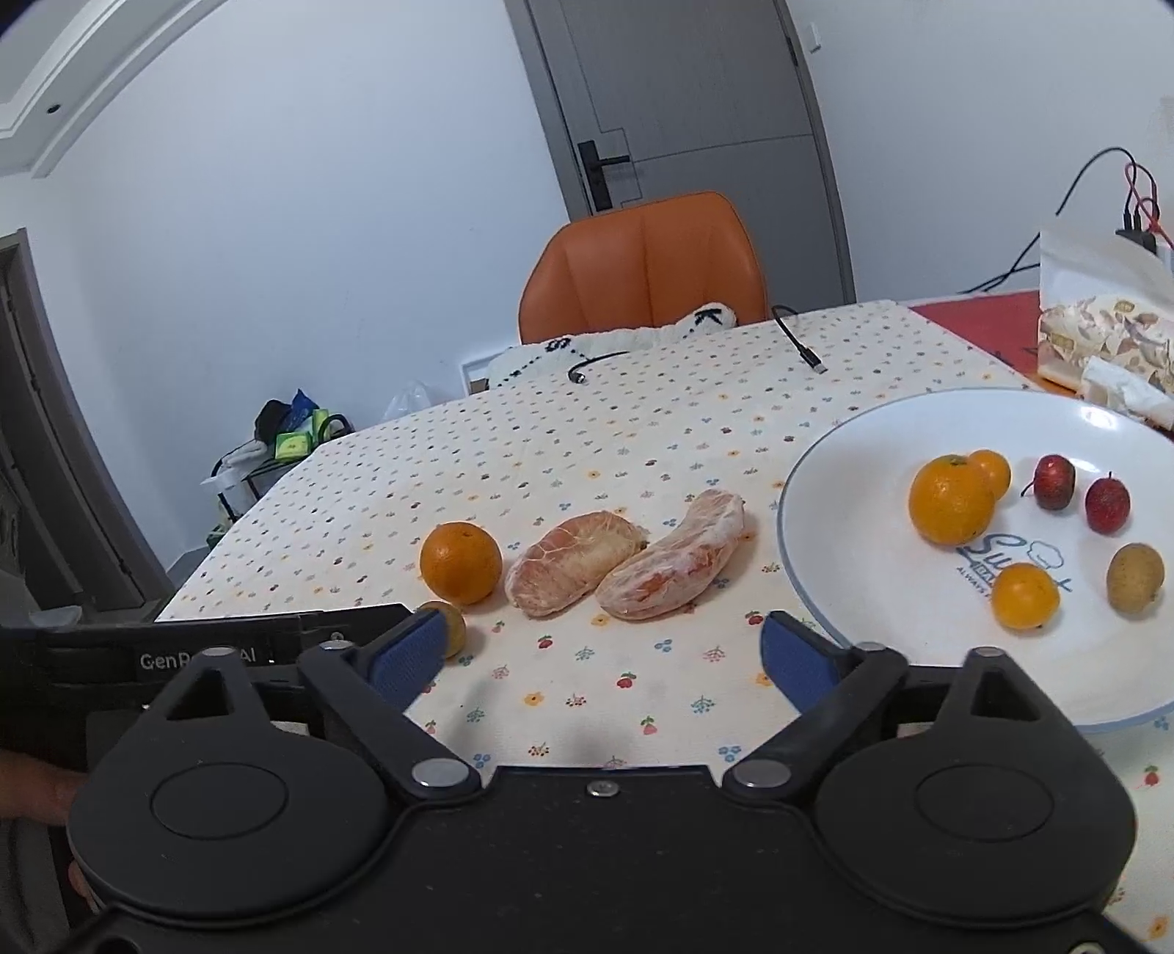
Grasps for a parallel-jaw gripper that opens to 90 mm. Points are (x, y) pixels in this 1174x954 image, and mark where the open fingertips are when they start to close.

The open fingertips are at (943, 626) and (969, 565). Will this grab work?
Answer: No

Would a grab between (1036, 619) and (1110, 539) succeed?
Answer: No

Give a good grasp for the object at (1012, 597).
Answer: [[970, 666], [1056, 566]]

